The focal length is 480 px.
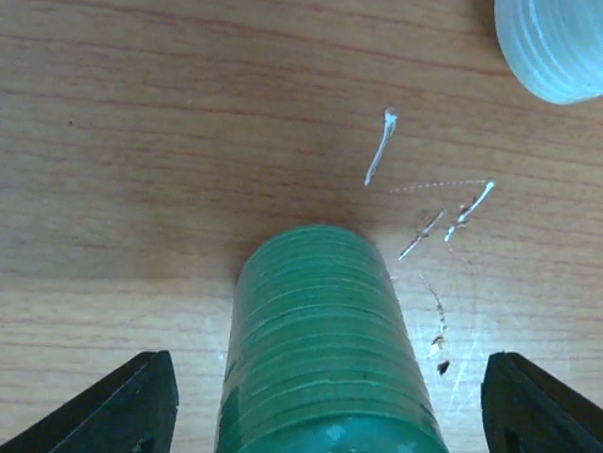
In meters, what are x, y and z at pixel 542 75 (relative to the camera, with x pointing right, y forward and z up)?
(0.052, 0.099, 0.033)

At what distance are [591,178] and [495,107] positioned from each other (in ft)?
0.116

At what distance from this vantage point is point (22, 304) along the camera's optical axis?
117mm

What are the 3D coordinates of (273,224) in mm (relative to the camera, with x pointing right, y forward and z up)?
(-7, 119, 1)

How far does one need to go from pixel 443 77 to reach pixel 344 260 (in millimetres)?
51

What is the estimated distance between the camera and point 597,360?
14.2 centimetres

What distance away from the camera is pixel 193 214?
116mm

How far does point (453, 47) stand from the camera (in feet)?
0.365

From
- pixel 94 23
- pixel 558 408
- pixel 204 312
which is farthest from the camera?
pixel 204 312

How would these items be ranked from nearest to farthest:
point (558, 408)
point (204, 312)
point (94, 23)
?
point (558, 408) → point (94, 23) → point (204, 312)

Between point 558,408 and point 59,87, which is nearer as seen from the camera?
point 558,408

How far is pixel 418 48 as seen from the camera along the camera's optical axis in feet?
0.362

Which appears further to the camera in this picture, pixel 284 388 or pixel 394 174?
pixel 394 174

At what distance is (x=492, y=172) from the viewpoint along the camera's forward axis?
121 mm

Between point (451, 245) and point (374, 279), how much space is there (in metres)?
0.036

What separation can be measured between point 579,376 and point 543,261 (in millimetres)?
42

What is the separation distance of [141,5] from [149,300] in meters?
0.068

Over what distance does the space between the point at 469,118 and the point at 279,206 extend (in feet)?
0.171

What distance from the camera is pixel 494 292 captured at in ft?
0.430

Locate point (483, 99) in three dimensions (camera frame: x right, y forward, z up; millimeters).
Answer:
(45, 116, 32)

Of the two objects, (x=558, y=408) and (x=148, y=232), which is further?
(x=148, y=232)

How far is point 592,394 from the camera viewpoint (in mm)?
145

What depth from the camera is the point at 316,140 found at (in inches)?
4.49
